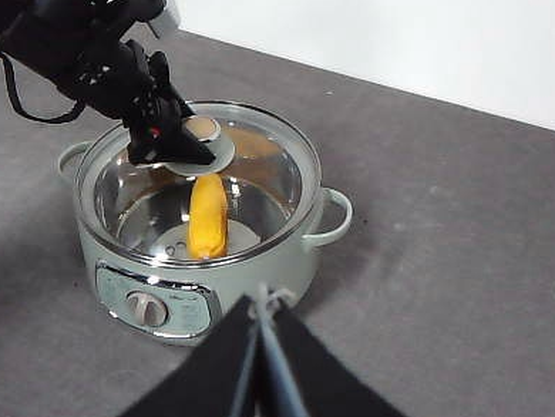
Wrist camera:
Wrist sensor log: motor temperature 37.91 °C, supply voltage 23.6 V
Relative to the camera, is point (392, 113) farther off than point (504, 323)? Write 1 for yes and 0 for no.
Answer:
1
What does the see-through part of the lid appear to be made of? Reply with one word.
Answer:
Glass
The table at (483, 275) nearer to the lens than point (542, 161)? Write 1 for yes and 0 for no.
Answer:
1
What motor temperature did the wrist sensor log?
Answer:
37.91 °C
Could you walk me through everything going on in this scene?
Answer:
A pale green electric pot with two side handles and a dial on the front sits on a dark grey surface, with a yellow corn-like item visible through its clear lid. A black robotic gripper reaches in from the upper left to the lid's knob, and another gripper's tips show at the bottom edge. A plain white area fills the top right.
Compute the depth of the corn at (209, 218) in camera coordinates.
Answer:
63.7 centimeters.
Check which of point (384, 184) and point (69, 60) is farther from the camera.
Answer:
Point (384, 184).
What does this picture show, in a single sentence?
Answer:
A black robotic gripper is at the lid knob of a pale green electric pot that has a yellow corn-like item inside.
